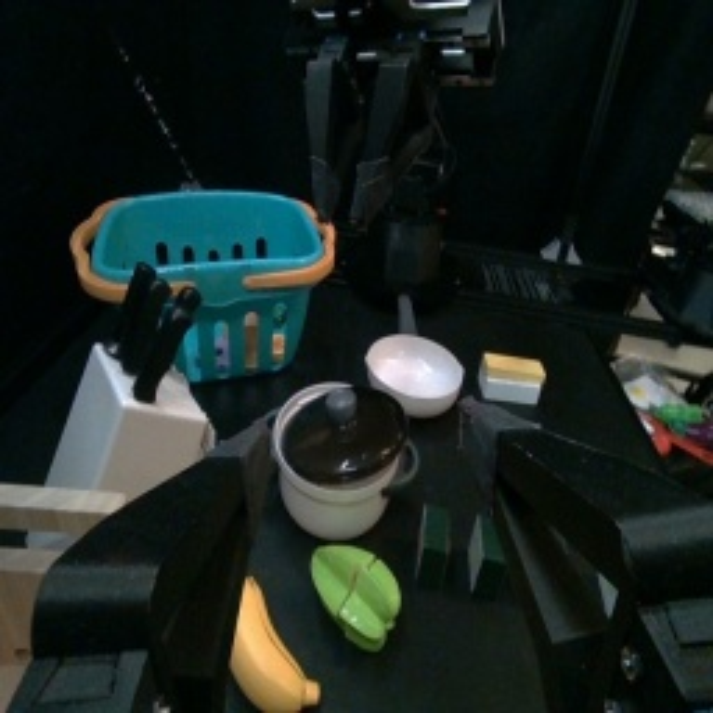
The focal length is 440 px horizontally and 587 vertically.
Operator: Along the optical axis, what's the offset from the spot at (349, 494) to the spot at (421, 405)? No need to be exact.
Robot: 14 cm.
Operator: Along the optical axis, what's the offset from the spot at (363, 678) to the spot at (435, 533)? No need to be exact.
Robot: 5 cm.
Operator: Is the spot at (630, 182) more distant from the camera than 100 cm? (Y/N)
Robot: N.
